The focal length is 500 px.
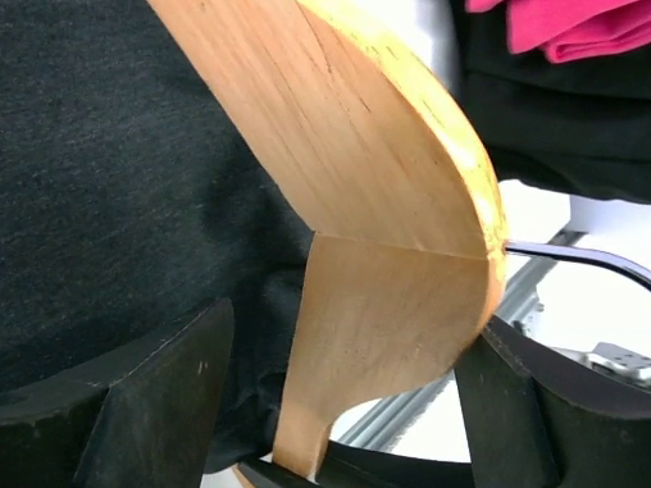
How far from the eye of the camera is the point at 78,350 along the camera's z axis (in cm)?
17.7

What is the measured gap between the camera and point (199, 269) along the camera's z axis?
21.1 cm

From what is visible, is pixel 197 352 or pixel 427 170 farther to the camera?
pixel 197 352

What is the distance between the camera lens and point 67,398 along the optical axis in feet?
0.252

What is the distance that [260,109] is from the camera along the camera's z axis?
0.347 ft

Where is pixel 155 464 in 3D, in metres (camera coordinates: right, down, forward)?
(-0.032, 0.042, 0.096)

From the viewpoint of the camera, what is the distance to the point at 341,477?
207mm

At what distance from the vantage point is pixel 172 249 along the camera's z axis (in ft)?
0.660

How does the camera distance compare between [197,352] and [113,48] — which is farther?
[113,48]

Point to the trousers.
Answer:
(72,131)

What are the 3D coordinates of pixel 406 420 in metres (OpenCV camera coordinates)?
(0.064, 0.139, 0.388)

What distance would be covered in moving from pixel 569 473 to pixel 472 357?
0.052 meters

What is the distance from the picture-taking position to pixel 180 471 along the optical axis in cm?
10.9

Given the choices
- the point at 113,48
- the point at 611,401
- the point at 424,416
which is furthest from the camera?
the point at 424,416

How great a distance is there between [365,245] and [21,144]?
11.7cm

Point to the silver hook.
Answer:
(623,267)

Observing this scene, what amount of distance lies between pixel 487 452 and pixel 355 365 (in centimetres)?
4.2

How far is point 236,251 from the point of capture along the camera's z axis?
0.736ft

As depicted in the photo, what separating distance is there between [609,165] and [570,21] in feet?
0.382
